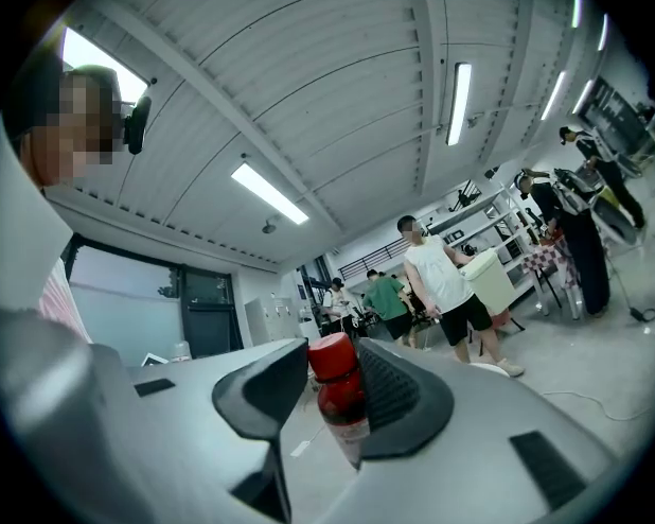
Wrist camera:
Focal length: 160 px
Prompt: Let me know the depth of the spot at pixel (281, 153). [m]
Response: 1.652 metres

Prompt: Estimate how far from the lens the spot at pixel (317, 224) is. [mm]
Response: 3214 millimetres

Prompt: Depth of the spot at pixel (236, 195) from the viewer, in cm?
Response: 194.8 centimetres

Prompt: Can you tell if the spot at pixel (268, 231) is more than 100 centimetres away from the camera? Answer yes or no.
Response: Yes

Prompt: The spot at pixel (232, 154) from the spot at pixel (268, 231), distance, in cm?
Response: 109.9 centimetres

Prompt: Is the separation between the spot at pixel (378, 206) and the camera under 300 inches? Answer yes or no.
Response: Yes

